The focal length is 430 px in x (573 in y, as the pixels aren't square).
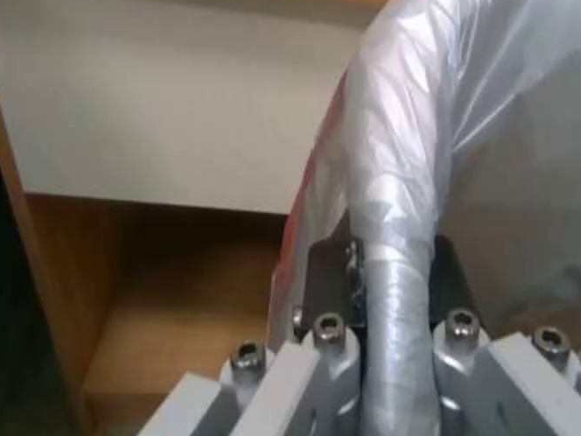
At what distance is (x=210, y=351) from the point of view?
1.832 feet

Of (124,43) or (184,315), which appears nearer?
(124,43)

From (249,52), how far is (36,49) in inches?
5.86

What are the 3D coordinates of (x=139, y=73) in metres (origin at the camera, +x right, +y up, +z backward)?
(-0.109, 0.080, -0.321)

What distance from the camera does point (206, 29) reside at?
0.302 m

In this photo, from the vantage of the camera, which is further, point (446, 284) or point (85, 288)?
point (85, 288)

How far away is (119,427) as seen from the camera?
22.31 inches

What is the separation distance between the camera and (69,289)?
47.9 centimetres

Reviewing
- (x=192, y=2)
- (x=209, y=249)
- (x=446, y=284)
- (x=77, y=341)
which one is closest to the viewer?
(x=446, y=284)

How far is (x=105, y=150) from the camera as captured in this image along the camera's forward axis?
1.162 ft

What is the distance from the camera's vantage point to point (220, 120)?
0.336 meters

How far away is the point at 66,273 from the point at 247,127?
257mm

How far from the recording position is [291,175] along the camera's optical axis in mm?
359

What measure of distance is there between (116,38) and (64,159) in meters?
0.098

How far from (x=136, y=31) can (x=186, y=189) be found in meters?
0.104

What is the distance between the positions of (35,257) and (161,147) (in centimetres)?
16.4

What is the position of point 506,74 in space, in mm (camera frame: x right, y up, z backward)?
(80, 40, -148)

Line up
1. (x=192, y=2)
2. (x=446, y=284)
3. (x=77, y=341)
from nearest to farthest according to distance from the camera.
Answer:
(x=446, y=284) < (x=192, y=2) < (x=77, y=341)

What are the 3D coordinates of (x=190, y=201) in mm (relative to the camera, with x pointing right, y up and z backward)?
(-84, 11, -375)

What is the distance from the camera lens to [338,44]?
0.990 ft

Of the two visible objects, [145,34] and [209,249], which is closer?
[145,34]

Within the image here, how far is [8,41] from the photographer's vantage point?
0.314m

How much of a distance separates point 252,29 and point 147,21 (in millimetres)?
72
